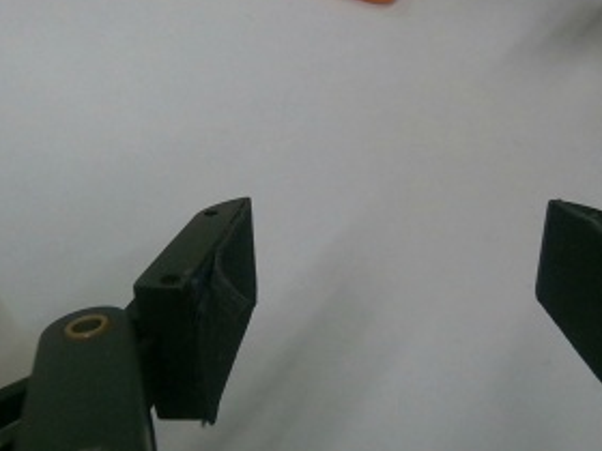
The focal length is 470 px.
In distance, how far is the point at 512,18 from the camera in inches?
11.24

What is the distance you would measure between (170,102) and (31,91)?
0.052 metres

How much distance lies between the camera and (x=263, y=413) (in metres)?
0.136

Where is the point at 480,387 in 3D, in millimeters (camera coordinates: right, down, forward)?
(59, 54, 148)

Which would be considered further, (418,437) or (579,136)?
(579,136)

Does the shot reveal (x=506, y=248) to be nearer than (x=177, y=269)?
No

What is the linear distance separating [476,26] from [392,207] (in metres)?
0.160

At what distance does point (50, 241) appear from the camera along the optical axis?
15.9cm

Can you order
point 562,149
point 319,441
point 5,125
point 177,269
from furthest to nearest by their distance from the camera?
1. point 562,149
2. point 5,125
3. point 319,441
4. point 177,269

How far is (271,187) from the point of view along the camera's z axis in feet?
0.605

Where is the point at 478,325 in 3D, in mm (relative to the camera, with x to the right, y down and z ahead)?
(64, 36, 162)

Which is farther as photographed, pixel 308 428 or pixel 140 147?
pixel 140 147

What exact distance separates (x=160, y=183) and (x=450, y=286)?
114mm

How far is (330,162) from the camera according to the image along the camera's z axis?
0.196m

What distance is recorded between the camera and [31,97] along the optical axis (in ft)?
0.636

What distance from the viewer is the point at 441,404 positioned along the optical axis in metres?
0.144

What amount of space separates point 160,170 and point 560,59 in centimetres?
24.1

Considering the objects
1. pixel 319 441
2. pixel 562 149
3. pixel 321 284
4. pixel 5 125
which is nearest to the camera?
pixel 319 441

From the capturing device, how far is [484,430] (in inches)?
5.54

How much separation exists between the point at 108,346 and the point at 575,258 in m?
0.084

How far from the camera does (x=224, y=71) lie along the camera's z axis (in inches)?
8.60

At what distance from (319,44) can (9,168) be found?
14.9 centimetres

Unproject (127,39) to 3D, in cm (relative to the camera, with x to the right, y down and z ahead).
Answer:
(-7.8, -8.5, 22.1)
